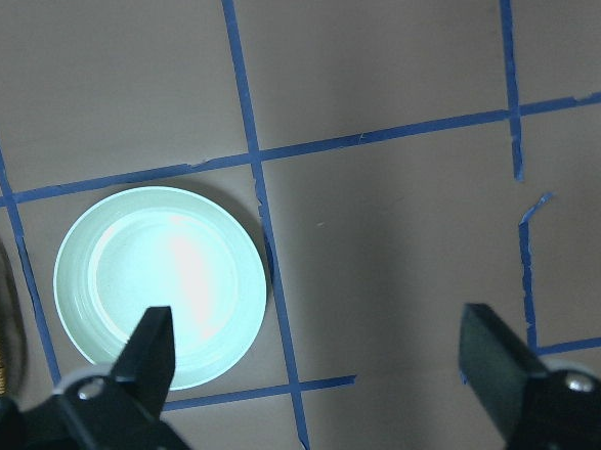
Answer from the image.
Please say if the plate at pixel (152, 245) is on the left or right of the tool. Left
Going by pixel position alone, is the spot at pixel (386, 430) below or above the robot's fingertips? Below
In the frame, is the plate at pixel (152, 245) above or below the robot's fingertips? Above
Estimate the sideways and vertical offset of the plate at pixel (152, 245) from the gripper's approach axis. Left: 141 mm, down: 63 mm
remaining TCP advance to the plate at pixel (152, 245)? 287 mm
